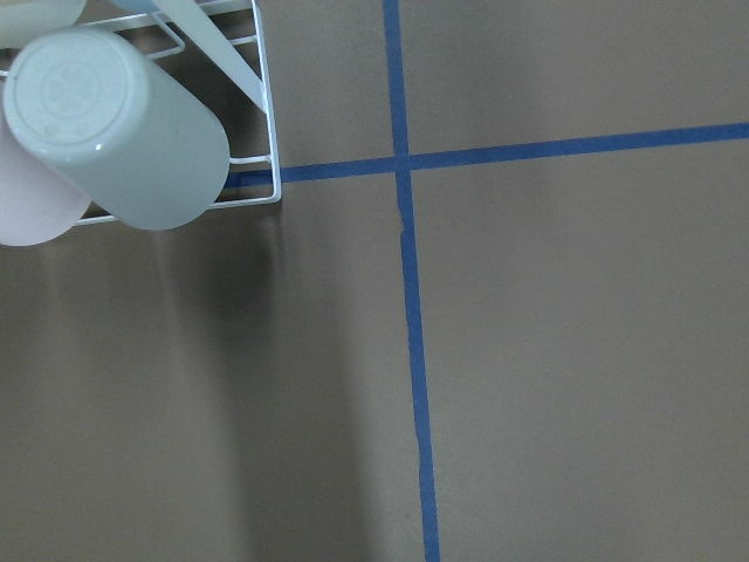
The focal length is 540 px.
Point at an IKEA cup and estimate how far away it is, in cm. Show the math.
Position in the image: (91, 108)
Endpoints: (74, 183), (161, 69)
Apparent size = sqrt((161 - 74)**2 + (183 - 69)**2) = 143 px
Actual size ~ 5.9 cm
Distance from the camera = focal length * actual size / apparent size = 540 * 5.9 / 143 = 22.3 cm
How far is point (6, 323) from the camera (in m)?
0.375
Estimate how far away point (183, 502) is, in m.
0.369
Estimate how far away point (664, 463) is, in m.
0.345
